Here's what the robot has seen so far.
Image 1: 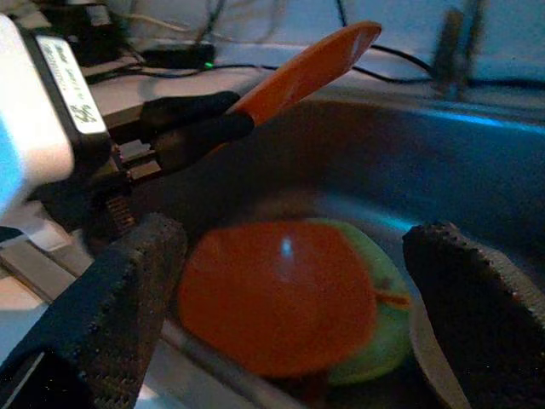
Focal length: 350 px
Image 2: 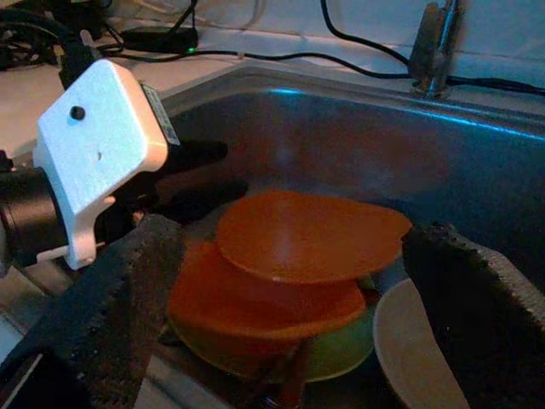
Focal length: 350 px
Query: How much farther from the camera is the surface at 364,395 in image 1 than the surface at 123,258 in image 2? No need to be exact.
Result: 9 inches
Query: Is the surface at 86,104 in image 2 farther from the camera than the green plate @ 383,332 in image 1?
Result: nope
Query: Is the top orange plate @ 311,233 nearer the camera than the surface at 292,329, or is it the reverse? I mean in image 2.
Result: the surface at 292,329
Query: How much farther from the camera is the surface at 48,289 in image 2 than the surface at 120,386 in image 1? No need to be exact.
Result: 5 inches
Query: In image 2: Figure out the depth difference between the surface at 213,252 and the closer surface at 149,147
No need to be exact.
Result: 10 inches
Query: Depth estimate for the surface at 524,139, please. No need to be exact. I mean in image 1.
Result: 14 inches
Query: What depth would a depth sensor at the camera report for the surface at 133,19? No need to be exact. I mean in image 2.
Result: 27 inches
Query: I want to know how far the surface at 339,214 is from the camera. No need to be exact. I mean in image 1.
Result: 19 inches
